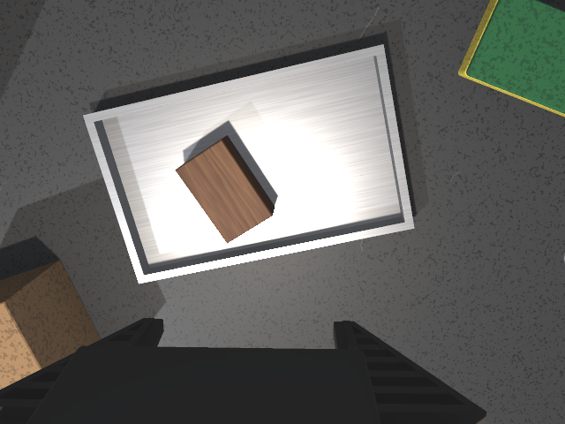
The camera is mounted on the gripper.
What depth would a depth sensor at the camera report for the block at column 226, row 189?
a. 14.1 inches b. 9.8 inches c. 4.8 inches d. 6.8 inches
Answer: a
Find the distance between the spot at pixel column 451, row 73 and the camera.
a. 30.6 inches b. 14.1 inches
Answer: b
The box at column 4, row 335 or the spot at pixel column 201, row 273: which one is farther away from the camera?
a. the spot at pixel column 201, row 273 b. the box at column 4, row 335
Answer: a
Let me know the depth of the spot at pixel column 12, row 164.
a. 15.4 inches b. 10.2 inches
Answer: a
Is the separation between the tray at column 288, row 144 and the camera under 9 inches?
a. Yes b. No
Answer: b
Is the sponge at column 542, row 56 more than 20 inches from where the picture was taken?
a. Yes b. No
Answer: b
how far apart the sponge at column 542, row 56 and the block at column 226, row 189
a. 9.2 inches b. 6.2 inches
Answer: a
